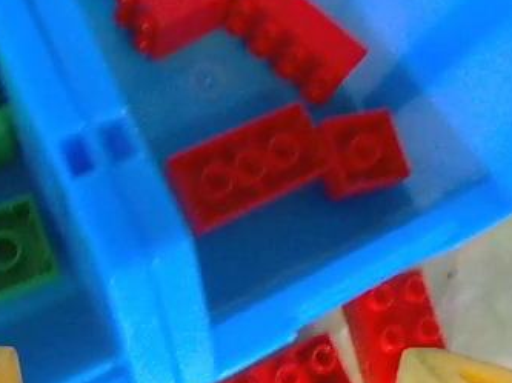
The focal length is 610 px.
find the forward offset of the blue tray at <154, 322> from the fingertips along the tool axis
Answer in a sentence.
Along where the gripper points, the separation between its tips and the blue tray at <154, 322> is 4.5 cm.
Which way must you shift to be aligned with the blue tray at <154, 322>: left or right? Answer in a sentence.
Relative to the end effector, the blue tray at <154, 322> falls on the left.
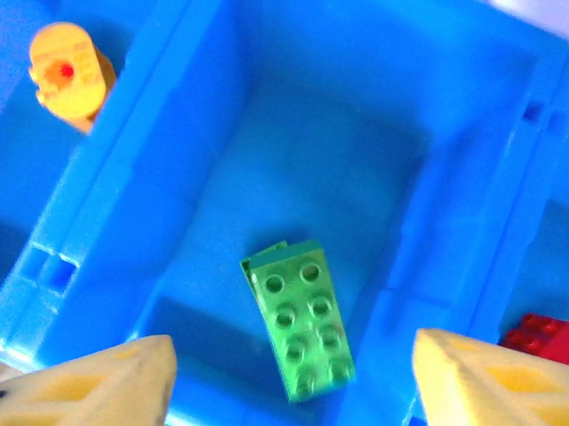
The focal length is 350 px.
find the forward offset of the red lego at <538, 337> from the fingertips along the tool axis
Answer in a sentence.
Along where the gripper points, the separation between its tips and the red lego at <538, 337> is 9.5 cm.
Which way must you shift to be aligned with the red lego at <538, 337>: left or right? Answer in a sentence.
Relative to the end effector, the red lego at <538, 337> falls on the right.
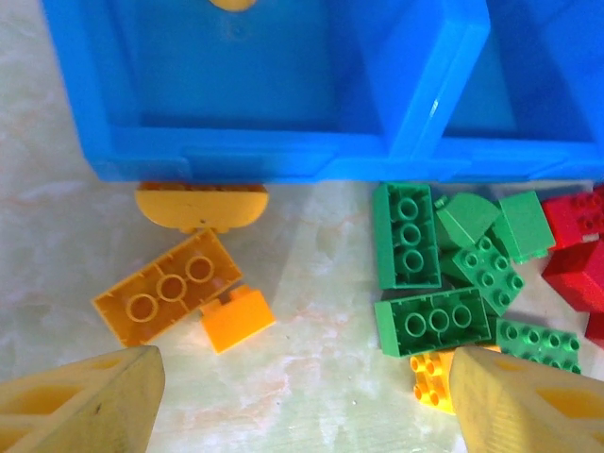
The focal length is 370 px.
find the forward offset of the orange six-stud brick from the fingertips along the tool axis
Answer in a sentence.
Along where the gripper points, the separation between its tips and the orange six-stud brick is 7.5 cm.
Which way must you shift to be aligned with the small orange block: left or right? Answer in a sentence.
Relative to the end effector, the small orange block falls on the left.
